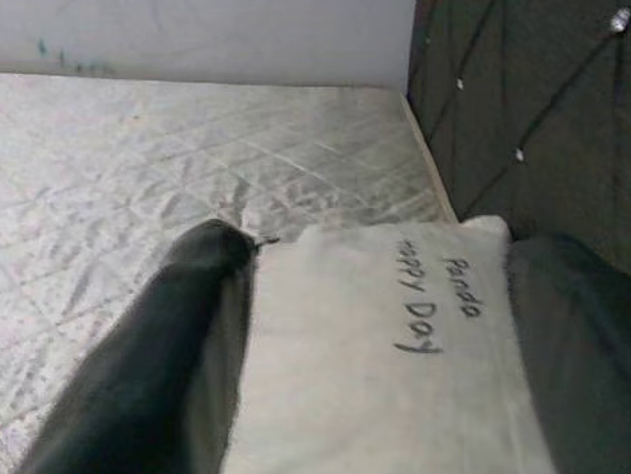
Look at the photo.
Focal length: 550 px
**Which one is more distant from the lens: the spot at 102,159 or the spot at 26,430?**
spot at 102,159

**How far is the spot at 559,149 from me, looking through this camera (mm)? Number only.**
521

**If I'm looking through this camera, how far away is the spot at 306,195 (mm)? Number only.**
887

**Please report the distance between the lens and the spot at 420,75. Measure in mm. Number only.**
1111

**What distance is the spot at 428,466 from the camera at (mm)? Number only.**
325

